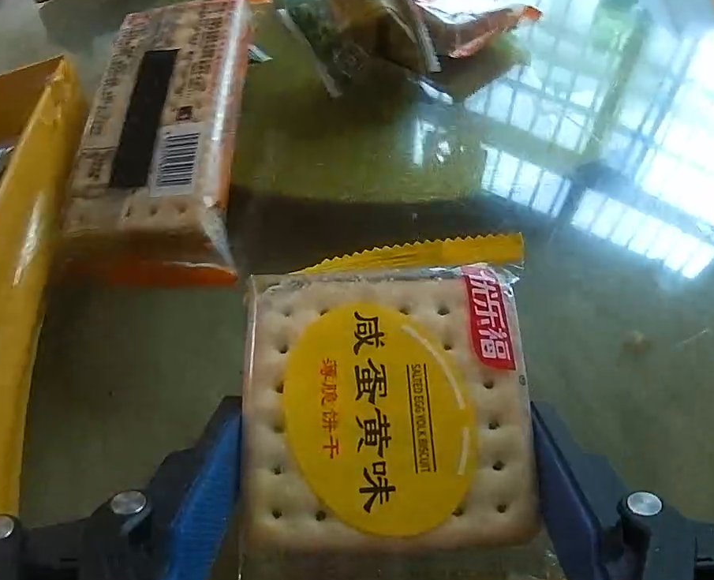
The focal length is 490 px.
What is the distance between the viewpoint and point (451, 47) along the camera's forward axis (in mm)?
206

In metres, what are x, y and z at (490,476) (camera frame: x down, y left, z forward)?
(0.040, -0.028, 0.097)

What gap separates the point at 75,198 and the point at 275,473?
12.0 cm

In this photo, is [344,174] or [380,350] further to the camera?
[344,174]

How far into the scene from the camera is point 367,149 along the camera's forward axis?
20.4 centimetres

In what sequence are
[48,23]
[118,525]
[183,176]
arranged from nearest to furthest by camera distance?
[118,525], [183,176], [48,23]

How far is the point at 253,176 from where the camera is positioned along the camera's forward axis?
19.9cm

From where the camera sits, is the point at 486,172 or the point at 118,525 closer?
the point at 118,525

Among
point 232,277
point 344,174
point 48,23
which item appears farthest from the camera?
point 48,23

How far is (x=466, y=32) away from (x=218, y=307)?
16.8cm

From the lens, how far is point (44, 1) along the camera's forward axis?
32.3 cm

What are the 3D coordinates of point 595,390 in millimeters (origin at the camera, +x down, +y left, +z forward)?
(37, -86, 159)

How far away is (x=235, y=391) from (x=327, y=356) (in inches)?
2.47

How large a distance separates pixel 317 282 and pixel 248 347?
0.080ft

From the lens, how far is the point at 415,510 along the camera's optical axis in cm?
9.5

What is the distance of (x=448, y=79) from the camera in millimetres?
225

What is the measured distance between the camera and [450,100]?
0.218m

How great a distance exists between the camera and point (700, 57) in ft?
0.805

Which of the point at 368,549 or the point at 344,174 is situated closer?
the point at 368,549

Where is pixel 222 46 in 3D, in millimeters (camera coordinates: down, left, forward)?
(-94, 53, 168)

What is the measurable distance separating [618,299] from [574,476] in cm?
11.8

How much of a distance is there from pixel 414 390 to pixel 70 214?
131mm

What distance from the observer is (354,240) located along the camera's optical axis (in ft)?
0.599
